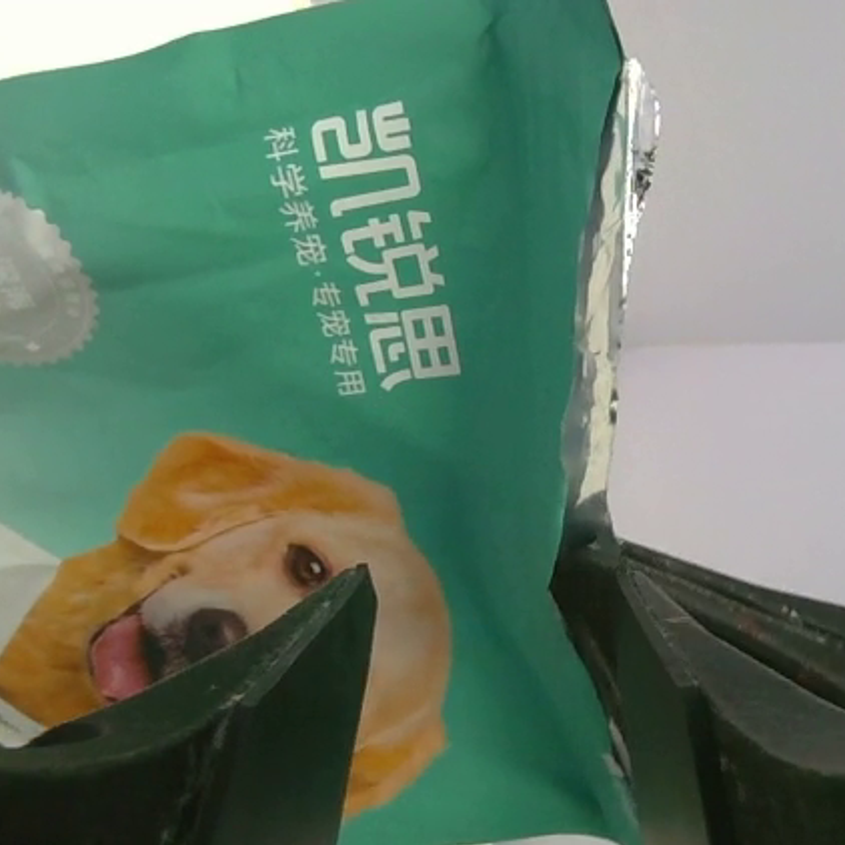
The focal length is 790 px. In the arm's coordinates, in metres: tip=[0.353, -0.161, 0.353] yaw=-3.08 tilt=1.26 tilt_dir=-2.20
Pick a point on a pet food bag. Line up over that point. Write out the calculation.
Pet food bag: at (247, 305)
Where the gripper would land: (59, 551)
Error right in the image ≈ 0.003 m
Error up in the image ≈ 0.059 m
Image right, in the arm's axes = (cos(yaw), sin(yaw)) = (cos(-3.08), sin(-3.08)) = (-0.998, -0.062)
Image up, in the arm's axes = (-sin(yaw), cos(yaw)) = (0.062, -0.998)
Move = error right × image right + error up × image up = 0.003 × (-0.998, -0.062) + 0.059 × (0.062, -0.998) = (0.001, -0.059) m
Goal = tip + move = (0.353, -0.161) + (0.001, -0.059) = (0.354, -0.220) m
Distance to move = √(0.001² + (-0.059)²) = 0.059 m
Lined up before moving (within 0.02 m)? 0.059 ≥ 0.02, so no
